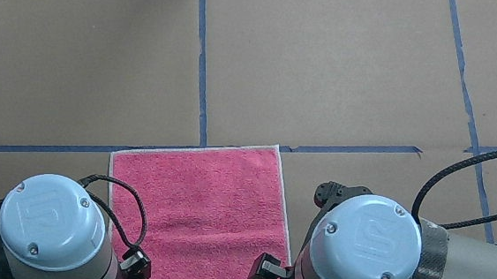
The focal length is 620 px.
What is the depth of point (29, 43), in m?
0.964
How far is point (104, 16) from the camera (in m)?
0.981
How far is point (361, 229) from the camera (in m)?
0.459
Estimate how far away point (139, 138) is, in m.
0.900
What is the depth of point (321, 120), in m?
0.918
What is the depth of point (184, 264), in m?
0.831
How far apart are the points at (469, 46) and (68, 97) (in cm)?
62.7
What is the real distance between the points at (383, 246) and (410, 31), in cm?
63.6
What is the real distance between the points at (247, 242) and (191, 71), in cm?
28.8
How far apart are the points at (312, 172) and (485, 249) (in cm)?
42.1
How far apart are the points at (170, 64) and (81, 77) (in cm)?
13.7
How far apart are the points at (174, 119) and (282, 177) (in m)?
0.182
